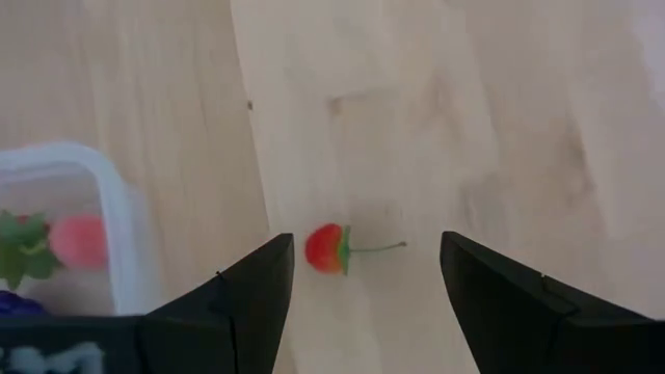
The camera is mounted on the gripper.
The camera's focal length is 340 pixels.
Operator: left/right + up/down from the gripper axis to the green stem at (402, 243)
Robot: 1.1 inches to the right and 1.6 inches down.
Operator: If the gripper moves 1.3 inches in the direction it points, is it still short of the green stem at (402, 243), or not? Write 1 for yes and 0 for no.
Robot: 1
